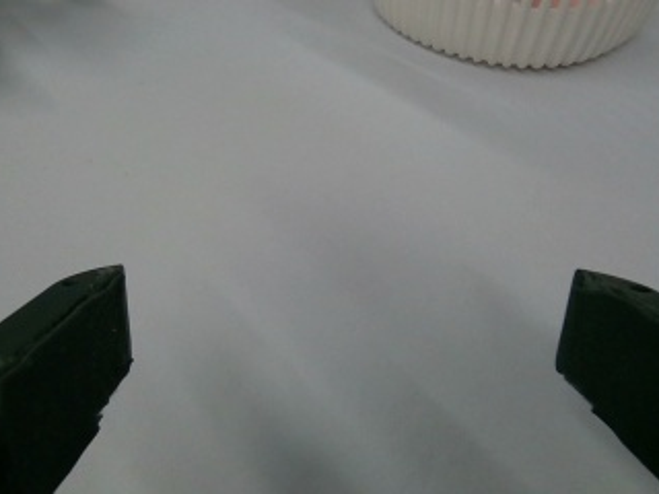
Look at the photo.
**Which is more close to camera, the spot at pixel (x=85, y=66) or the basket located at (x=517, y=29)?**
basket located at (x=517, y=29)

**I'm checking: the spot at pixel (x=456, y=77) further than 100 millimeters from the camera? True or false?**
true

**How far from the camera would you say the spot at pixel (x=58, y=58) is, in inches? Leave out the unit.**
10.3

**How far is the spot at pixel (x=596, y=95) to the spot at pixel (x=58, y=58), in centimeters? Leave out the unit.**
29.5

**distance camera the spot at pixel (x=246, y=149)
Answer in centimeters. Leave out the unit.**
20.0

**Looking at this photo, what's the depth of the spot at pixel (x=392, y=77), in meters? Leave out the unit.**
0.229

